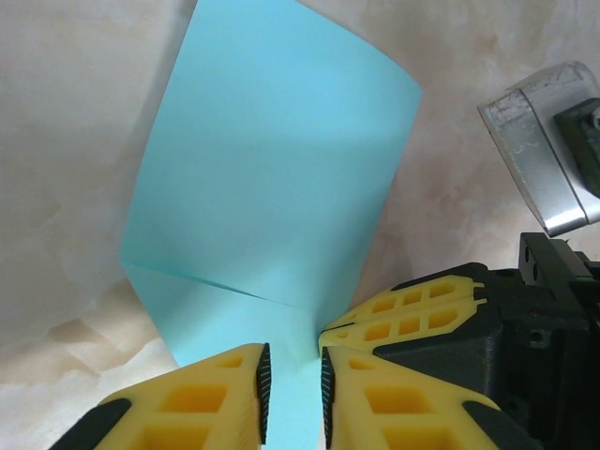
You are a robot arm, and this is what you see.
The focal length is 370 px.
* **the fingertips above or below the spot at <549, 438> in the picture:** above
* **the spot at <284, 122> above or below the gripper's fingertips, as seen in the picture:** above
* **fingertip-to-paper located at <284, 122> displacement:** left by 1cm / up by 5cm / forward by 8cm
